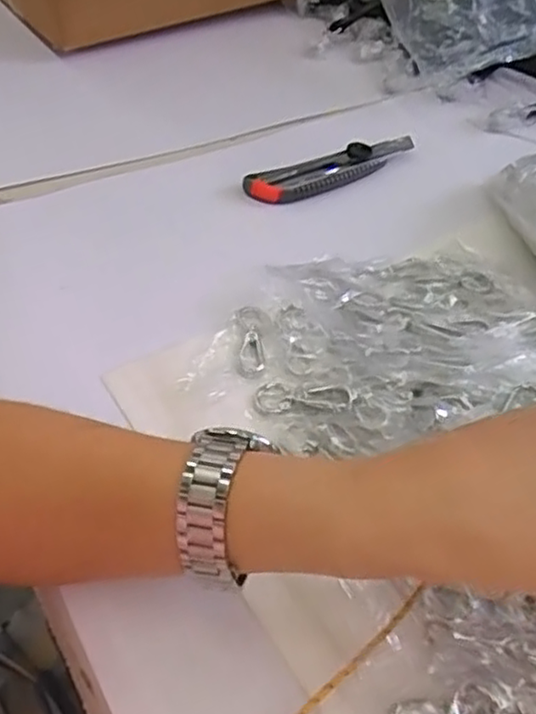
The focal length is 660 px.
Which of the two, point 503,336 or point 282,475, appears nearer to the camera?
point 282,475

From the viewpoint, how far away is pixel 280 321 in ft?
1.47

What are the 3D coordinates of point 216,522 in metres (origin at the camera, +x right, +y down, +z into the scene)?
(-0.021, 0.065, 0.265)

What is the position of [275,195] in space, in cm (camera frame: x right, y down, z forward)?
(0.4, -13.1, 53.9)

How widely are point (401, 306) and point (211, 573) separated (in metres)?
0.26

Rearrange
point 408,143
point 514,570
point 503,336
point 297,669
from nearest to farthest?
point 514,570
point 297,669
point 503,336
point 408,143

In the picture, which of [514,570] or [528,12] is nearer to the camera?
[514,570]

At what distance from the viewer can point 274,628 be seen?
32.0 cm

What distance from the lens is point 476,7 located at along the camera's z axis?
657mm

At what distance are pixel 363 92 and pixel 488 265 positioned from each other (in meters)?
0.26

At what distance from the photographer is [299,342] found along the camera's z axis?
0.44 m

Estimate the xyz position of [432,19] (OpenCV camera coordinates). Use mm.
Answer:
(161, -337, 680)

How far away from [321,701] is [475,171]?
0.49 meters

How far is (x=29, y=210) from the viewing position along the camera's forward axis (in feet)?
1.62

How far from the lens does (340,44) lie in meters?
0.73

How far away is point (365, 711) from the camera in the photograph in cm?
30.2

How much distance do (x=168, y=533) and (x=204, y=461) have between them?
0.142ft

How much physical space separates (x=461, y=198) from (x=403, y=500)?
41.3 centimetres

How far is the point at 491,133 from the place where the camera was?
0.67 metres

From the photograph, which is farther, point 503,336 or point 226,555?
point 503,336

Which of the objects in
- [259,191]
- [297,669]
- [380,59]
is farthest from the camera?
[380,59]

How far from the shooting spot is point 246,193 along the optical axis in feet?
1.81

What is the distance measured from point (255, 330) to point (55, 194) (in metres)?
0.20
